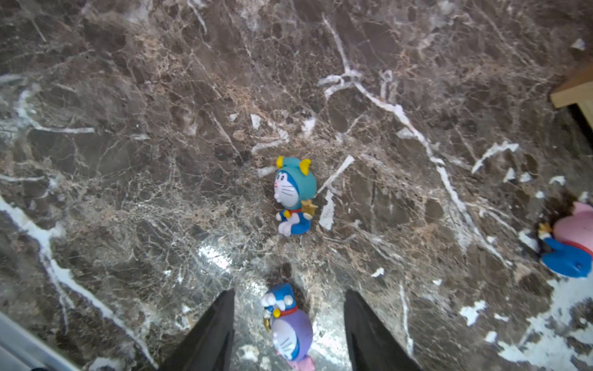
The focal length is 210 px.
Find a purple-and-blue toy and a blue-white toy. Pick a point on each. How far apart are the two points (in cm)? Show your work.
Purple-and-blue toy: pixel (287, 321), depth ≈ 13.4 cm
Blue-white toy: pixel (295, 183), depth ≈ 12.9 cm
Gap in the image plane ≈ 8.3 cm
Depth gap = 13.4 − 12.9 = 0.5 cm
Distance = √(gap in the image plane² + depth gap²) = √(8.3² + 0.5²) = 8.3 cm
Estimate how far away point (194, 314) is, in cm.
15.5
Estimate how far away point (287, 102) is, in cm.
15.6
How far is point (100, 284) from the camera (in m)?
0.152
